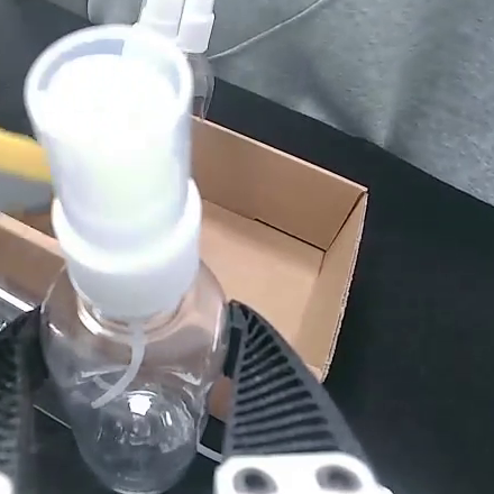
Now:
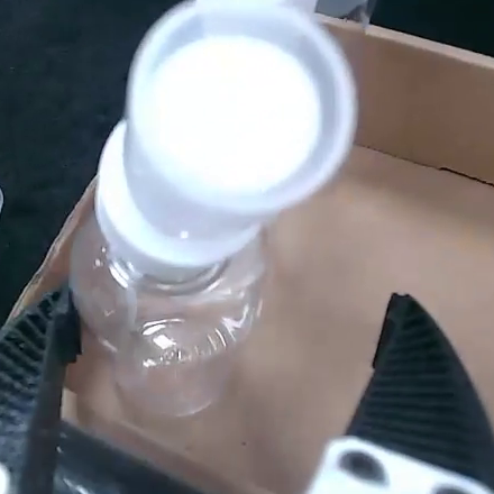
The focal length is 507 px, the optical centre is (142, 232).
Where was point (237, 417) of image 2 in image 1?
hidden
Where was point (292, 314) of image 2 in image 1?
hidden
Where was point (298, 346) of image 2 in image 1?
hidden
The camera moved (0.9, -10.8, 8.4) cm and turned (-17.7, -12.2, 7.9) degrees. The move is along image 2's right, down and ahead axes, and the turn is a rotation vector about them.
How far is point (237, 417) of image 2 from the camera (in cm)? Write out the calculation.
In image 1: hidden, so can't triangulate
Depth by eye ≈ 17.5 cm
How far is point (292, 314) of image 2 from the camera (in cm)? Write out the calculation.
In image 1: hidden, so can't triangulate
Depth by eye ≈ 19.0 cm
